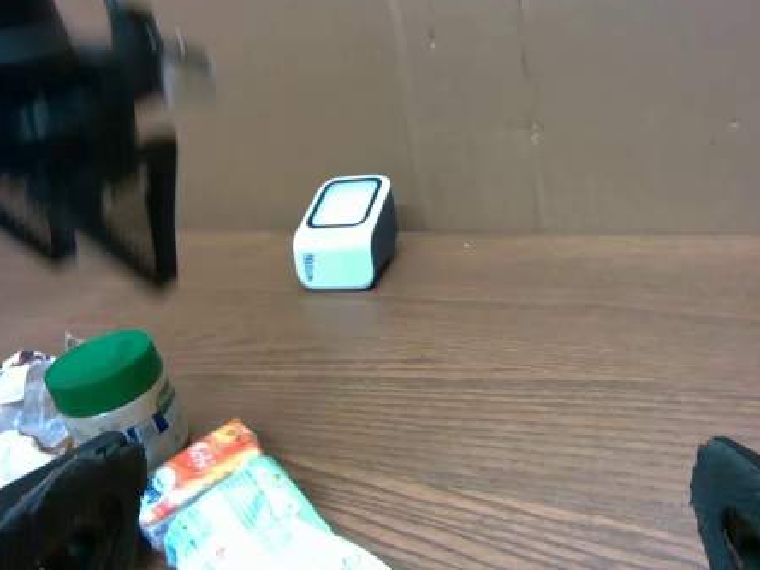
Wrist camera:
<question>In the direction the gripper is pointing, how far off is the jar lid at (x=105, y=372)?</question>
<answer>21.1 centimeters</answer>
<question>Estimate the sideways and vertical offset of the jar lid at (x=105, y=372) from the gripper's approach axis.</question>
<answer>left: 20.4 centimeters / down: 13.6 centimeters</answer>
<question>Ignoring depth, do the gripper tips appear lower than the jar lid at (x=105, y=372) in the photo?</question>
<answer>yes</answer>
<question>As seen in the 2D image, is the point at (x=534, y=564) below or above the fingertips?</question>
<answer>below</answer>
